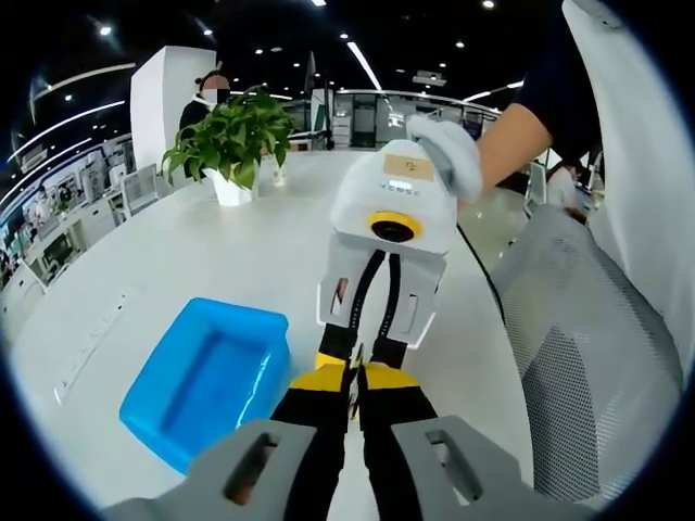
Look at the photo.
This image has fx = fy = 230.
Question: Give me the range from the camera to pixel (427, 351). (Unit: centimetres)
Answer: 22.6 cm

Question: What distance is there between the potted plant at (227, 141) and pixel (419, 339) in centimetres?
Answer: 57.1 cm

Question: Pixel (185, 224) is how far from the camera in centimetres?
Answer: 50.4 cm

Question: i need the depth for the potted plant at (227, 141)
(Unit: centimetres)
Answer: 44.1 cm

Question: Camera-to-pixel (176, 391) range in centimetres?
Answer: 15.3 cm

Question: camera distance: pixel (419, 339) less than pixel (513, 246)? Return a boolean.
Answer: True

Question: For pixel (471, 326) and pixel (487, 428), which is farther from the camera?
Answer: Pixel (471, 326)

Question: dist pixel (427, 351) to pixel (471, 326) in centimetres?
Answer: 7.5 cm

